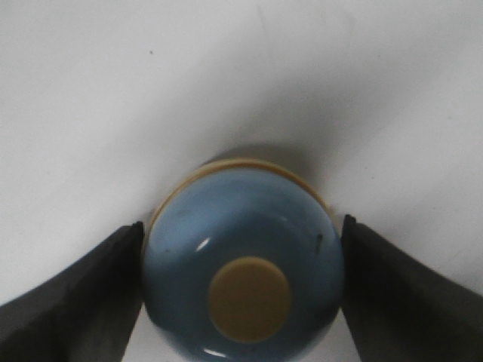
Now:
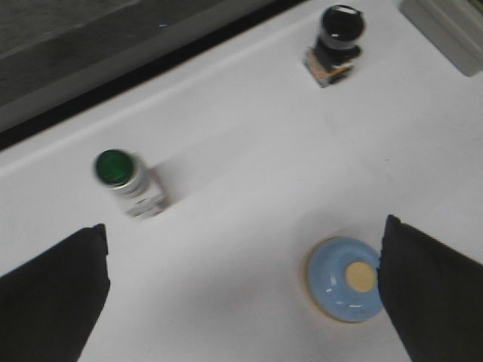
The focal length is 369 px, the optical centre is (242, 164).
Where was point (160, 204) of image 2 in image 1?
out of view
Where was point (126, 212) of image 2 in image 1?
out of view
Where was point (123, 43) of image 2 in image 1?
out of view
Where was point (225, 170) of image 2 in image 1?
out of view
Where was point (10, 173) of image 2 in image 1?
out of view
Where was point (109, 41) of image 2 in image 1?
out of view
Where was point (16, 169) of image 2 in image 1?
out of view
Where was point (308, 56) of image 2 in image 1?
out of view
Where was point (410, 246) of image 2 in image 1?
on the gripper
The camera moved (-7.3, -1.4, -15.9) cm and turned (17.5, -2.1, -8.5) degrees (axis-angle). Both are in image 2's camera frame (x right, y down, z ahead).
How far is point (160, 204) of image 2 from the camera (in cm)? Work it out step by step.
Same point in image 1: out of view, so can't triangulate
Depth ≈ 27.4 cm
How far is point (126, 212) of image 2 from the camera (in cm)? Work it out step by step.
Same point in image 1: out of view, so can't triangulate
Depth ≈ 25.0 cm
